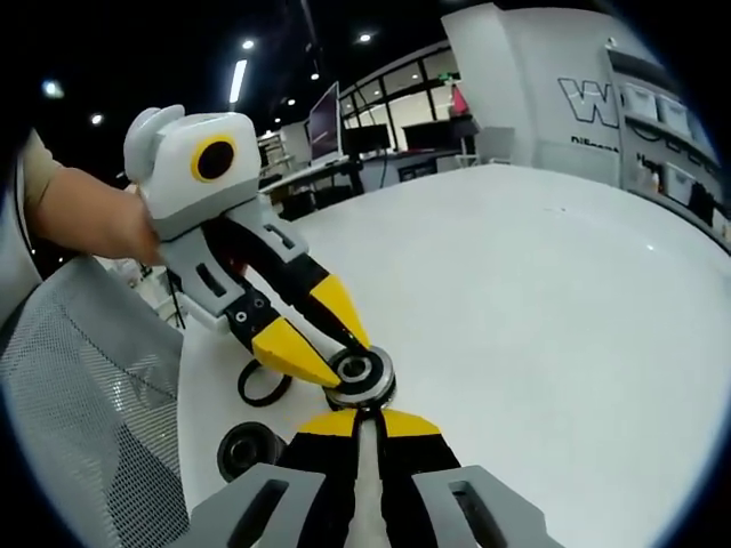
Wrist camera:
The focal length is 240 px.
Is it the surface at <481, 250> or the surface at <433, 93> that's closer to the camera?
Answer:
The surface at <481, 250> is closer.
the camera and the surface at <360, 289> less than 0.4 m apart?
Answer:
yes
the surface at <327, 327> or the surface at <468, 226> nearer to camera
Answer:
The surface at <327, 327> sits closer.
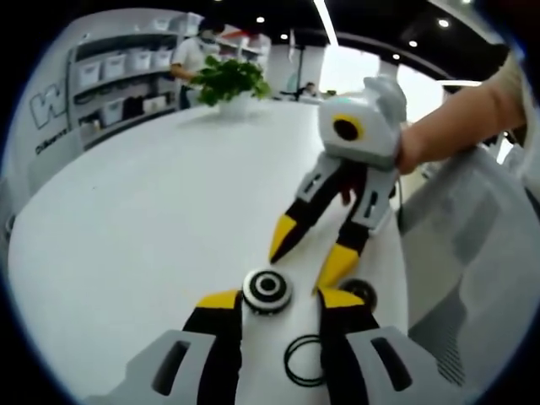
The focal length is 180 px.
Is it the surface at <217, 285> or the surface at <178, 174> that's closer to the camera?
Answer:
The surface at <217, 285> is closer.
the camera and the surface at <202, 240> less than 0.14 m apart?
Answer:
no
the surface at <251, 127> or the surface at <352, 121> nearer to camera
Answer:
The surface at <352, 121> sits closer.
